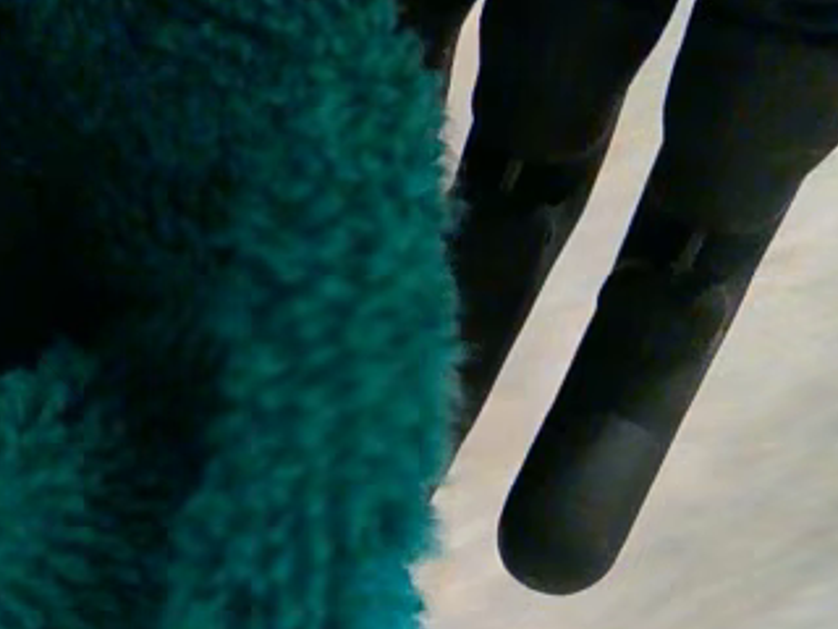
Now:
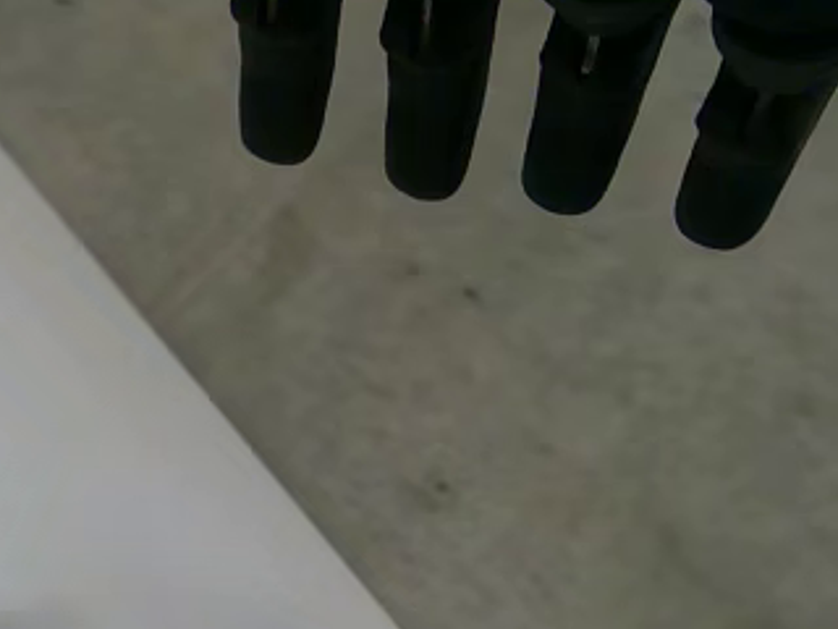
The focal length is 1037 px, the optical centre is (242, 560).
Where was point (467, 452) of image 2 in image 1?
out of view
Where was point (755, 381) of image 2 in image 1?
out of view
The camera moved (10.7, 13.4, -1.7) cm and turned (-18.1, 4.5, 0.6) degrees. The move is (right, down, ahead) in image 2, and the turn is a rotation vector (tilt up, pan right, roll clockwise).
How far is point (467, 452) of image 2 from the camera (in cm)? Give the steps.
In image 1: out of view, so can't triangulate
Depth ≈ 63.2 cm
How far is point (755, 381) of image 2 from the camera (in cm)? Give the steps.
In image 1: out of view, so can't triangulate
Depth ≈ 57.2 cm
